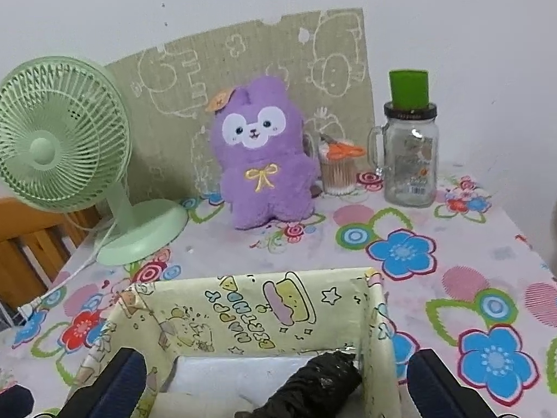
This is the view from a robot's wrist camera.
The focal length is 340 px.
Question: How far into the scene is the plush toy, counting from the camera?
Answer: 17.1 inches

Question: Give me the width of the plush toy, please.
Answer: 4.9 inches

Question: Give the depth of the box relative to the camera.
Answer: 7.2 inches

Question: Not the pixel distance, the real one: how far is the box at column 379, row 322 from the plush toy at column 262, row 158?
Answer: 12.3 inches

